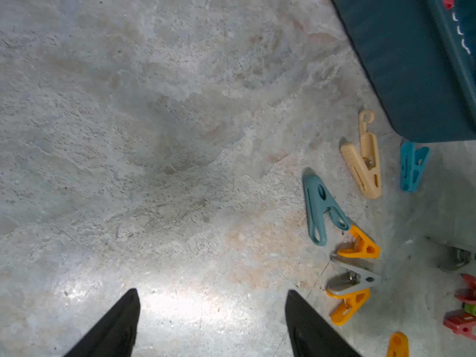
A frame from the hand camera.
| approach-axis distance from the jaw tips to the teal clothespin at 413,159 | 12.9 centimeters |
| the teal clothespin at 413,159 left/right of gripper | right |
